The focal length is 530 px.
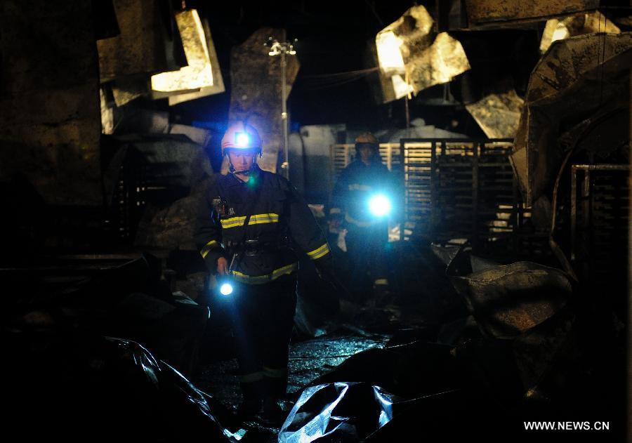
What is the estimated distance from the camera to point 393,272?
8.99 meters

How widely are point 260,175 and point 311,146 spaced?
17738 mm

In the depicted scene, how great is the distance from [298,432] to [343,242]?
8252mm

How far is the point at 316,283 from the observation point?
710 cm

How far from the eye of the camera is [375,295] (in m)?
8.63

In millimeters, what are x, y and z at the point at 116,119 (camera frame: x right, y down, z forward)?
(-3993, -2042, 10555)

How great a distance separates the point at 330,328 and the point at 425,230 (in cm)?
452

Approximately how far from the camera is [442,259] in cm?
584

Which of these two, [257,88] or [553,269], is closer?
[553,269]

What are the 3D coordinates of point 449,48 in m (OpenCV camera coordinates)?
(2.77, -3.59, 10.94)

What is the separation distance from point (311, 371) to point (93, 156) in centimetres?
350

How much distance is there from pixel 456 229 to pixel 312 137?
1265 cm

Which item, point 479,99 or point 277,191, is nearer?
point 277,191

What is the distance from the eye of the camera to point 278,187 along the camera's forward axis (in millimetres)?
4250

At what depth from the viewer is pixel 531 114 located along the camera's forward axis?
4.98 metres

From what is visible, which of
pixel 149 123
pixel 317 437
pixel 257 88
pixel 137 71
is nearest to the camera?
pixel 317 437

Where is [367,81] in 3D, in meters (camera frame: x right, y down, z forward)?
(1.89, -5.15, 19.28)

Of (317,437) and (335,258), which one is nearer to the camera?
(317,437)

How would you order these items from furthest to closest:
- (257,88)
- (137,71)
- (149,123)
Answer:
1. (257,88)
2. (149,123)
3. (137,71)

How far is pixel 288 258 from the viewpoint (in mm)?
4199

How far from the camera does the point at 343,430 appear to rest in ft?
9.07

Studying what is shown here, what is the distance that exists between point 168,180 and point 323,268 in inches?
178

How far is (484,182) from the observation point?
1014 centimetres
